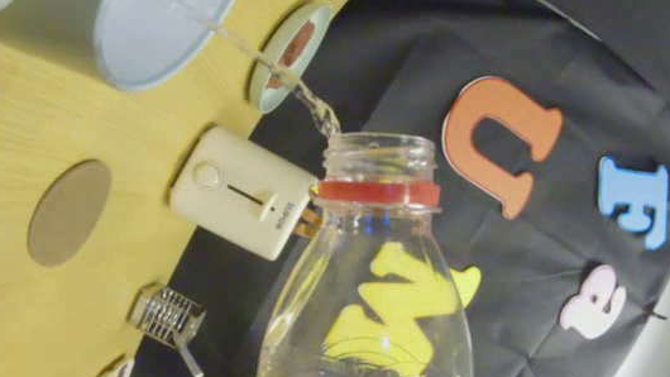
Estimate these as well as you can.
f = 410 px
Judge whether the spot at pixel (468, 168) lies more than 0.6 metres away from the camera. Answer in JSON.
Answer:
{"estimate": true}
Work out which of the spot at pixel (25, 352) and the spot at pixel (434, 86) is closer to the camera. Answer in JSON.
Answer:
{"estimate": "spot at pixel (25, 352)"}
From the camera's point of view, is the spot at pixel (80, 324) or the spot at pixel (604, 351) farther away? Answer in JSON.
Answer:
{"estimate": "spot at pixel (604, 351)"}
Give me the range from the camera to the spot at pixel (590, 213). [meters] Answer in JSON.
Answer:
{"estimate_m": 0.999}
Find the real distance, not the image one, between the spot at pixel (507, 215) and the spot at pixel (590, 213). [meters] Answer in JSON.
Answer:
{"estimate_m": 0.297}
What is the depth value of the spot at pixel (507, 215) in meters? Answer in JSON.
Answer:
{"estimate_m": 0.949}
Distance of the spot at pixel (434, 86) relative to the spot at pixel (604, 351) in meters? Answer in JSON.
Answer:
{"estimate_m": 1.080}
Distance from the spot at pixel (80, 324) to the spot at pixel (25, 352) in meters? Answer in JSON.
Answer:
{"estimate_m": 0.126}
